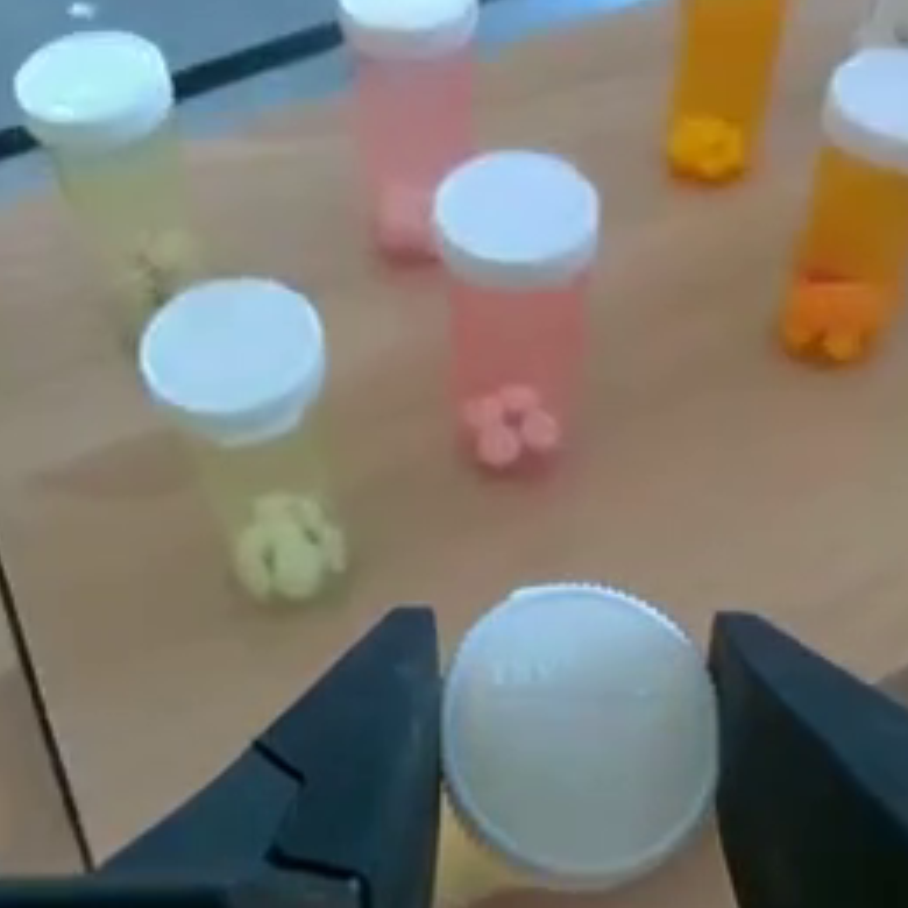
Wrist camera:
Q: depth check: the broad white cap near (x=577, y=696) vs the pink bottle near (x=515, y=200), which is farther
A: the pink bottle
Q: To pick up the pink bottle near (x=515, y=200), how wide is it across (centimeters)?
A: roughly 2.2 centimeters
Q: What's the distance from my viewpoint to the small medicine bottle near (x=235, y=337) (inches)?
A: roughly 6.5 inches
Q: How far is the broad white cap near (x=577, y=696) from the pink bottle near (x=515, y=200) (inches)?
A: roughly 4.0 inches
